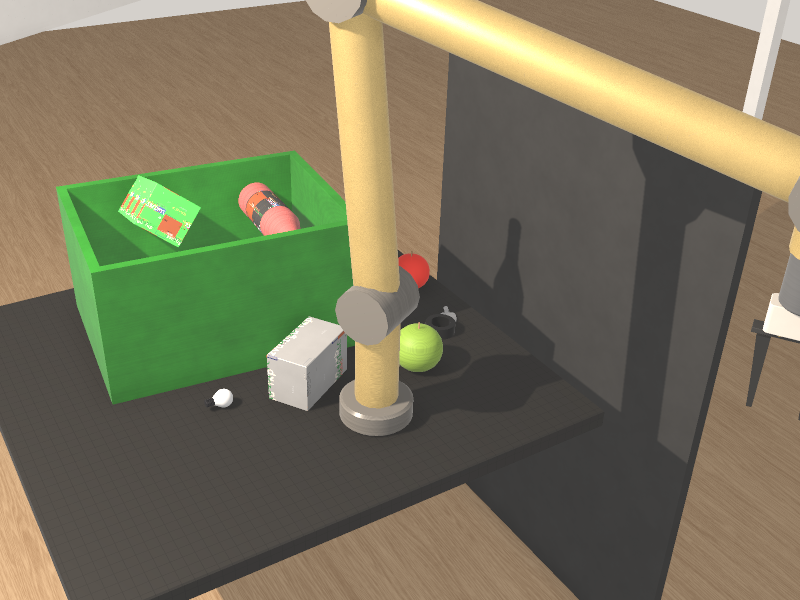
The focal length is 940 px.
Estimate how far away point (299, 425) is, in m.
1.334
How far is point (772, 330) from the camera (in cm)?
98.6
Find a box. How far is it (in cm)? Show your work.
Pixel: (159, 210)
Edges: (147, 230), (170, 190)
Span in the image = √((170 − 147)² + (230 − 190)²) = 46 px
Real span ≈ 6.6 cm
Distance = focal length × real span / span in the image = 940 × 6.6 / 46 = 134.9 cm
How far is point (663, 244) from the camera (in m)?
1.488
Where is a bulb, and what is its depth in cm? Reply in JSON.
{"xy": [220, 399], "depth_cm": 134.8}
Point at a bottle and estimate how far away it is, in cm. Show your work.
Pixel: (267, 210)
Edges: (255, 224), (279, 200)
Span in the image = √((279 − 255)² + (224 − 200)²) = 34 px
Real span ≈ 5.7 cm
Distance = focal length × real span / span in the image = 940 × 5.7 / 34 = 157.6 cm
